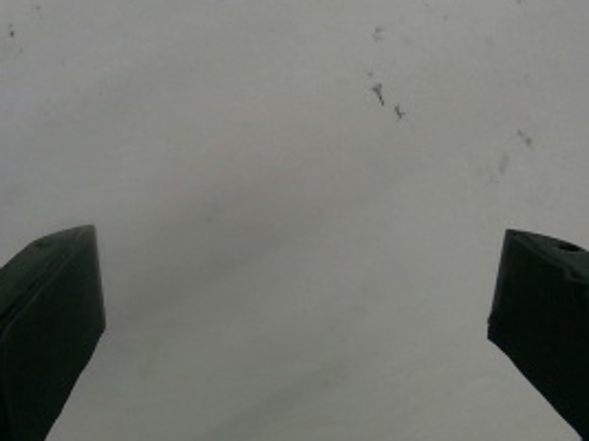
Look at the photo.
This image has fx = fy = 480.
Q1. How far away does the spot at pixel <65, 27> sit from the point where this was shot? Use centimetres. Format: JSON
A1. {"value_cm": 14.8}

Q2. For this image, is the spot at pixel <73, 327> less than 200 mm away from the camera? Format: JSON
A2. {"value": true}

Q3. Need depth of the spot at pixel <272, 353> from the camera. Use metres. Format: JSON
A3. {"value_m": 0.173}

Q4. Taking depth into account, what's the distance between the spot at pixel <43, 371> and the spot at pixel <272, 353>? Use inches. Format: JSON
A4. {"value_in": 4.3}

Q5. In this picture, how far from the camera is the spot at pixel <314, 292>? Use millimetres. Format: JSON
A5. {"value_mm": 175}

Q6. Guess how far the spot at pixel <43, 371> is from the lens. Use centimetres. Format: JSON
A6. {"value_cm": 7.0}

